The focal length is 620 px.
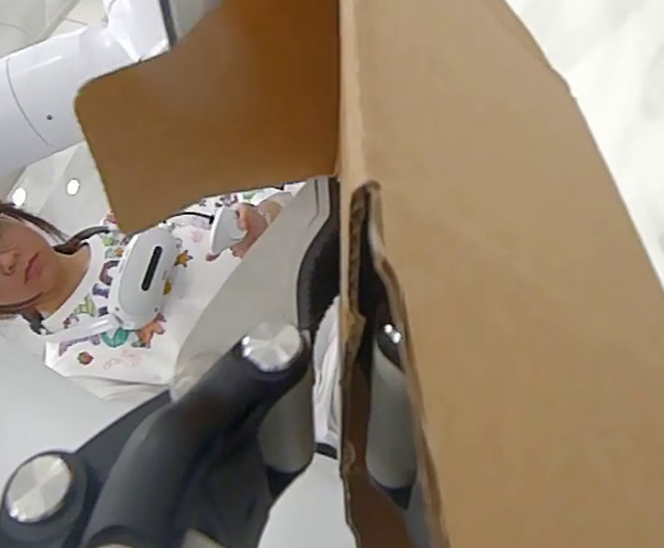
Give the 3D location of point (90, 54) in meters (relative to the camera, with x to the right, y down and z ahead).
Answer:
(-0.198, -0.176, 0.473)

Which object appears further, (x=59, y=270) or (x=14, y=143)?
(x=59, y=270)

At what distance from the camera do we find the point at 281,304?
0.096 meters

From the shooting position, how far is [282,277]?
101 millimetres

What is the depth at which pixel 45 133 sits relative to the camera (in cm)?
50.6

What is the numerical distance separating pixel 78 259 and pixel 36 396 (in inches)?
23.82

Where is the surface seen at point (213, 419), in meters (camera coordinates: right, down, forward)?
(-0.015, 0.017, 0.078)

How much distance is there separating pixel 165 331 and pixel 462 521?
931 millimetres

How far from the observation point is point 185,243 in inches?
39.23

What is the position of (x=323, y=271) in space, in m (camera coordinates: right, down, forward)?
(-0.002, -0.001, 0.105)

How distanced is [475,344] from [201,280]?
921 mm

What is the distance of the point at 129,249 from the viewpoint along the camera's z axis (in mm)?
930

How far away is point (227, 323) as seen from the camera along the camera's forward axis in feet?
0.306

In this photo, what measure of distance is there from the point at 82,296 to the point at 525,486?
1015 millimetres

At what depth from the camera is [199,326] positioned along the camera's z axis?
94 millimetres

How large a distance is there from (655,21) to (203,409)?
29.0 centimetres

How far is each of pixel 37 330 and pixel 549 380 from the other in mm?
1052

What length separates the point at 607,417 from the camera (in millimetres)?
75

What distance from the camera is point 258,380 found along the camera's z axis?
8.2 cm
